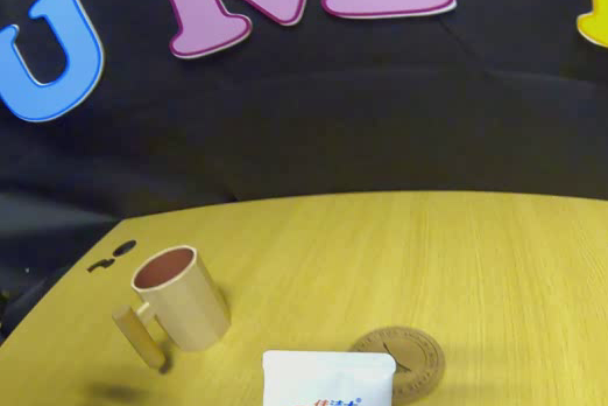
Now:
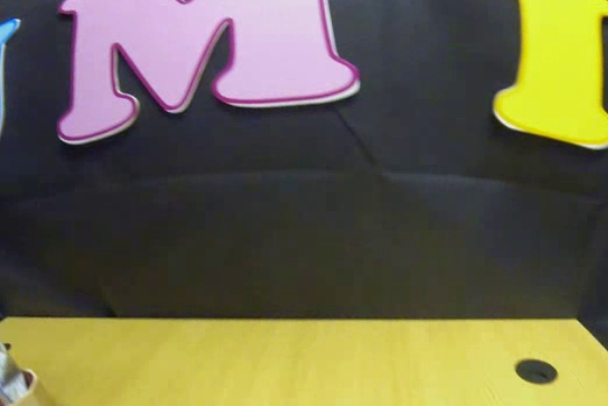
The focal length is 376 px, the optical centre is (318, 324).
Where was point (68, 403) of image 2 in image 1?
[214, 275]
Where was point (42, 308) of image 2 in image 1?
[160, 205]
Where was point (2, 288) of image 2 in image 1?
[117, 195]
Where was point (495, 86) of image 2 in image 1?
[576, 10]
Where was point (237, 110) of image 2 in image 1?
[348, 21]
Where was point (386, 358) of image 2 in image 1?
[500, 228]
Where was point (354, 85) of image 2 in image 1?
[452, 2]
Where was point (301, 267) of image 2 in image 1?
[419, 148]
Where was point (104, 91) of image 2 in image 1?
[211, 14]
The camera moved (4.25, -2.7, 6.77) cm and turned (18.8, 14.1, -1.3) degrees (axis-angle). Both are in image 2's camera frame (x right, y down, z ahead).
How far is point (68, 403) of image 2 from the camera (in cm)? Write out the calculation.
Same point in image 1: (214, 275)
Lens distortion: too large to triangulate
Depth ≈ 36.8 cm
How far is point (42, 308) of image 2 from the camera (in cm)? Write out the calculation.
Same point in image 1: (160, 205)
Lens distortion: too large to triangulate
Depth ≈ 55.4 cm
